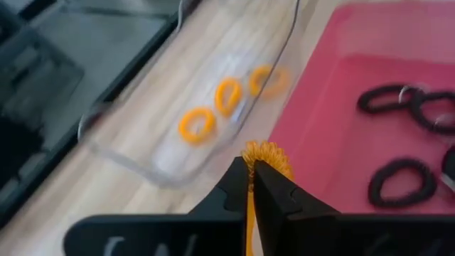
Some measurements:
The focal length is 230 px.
Along the viewing direction, how far away is the orange keychain at pixel (195, 138)? Answer: 12.4 inches
the orange keychain at pixel (195, 138) how wide Answer: 2.1 inches
